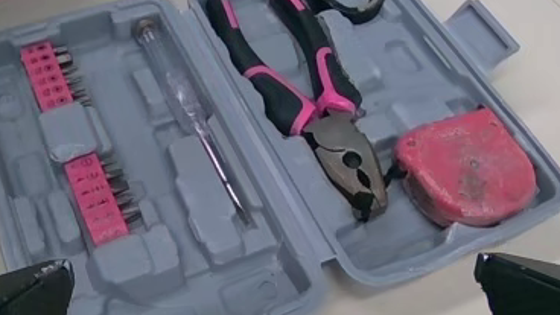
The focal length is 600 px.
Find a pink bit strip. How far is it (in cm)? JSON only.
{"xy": [95, 201], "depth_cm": 27.2}
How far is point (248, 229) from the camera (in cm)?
27.3
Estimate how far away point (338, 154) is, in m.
0.289
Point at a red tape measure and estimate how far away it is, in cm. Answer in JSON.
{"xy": [466, 165], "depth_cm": 28.2}
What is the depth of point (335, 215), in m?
0.274
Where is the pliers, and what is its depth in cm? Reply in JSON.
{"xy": [300, 98], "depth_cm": 30.2}
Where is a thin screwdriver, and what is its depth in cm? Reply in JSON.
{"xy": [194, 120], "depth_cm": 29.9}
